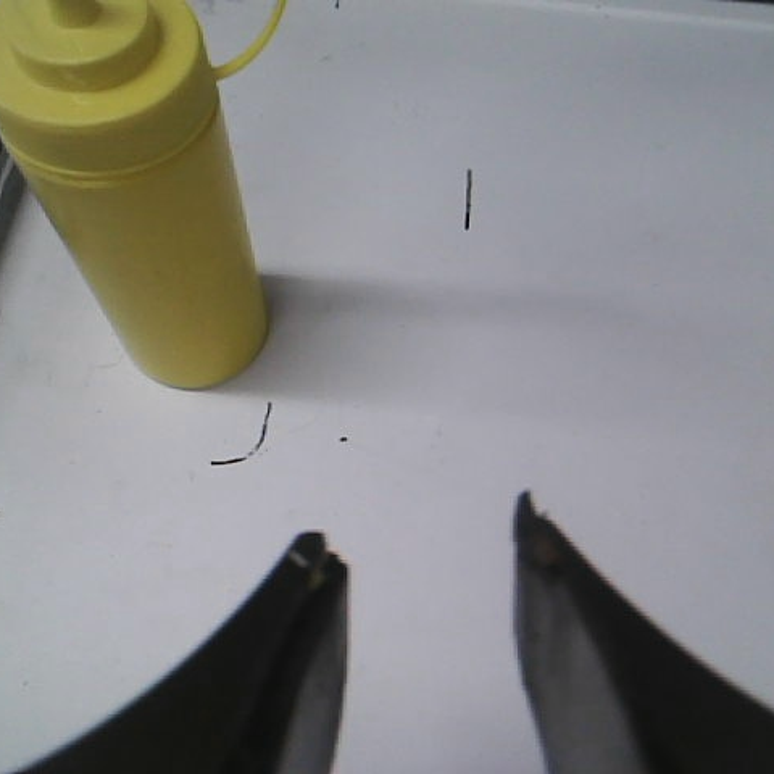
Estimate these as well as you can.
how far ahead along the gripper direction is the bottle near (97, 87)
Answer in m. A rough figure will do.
~0.12 metres
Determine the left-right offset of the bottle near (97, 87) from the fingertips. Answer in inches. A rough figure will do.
3 inches left
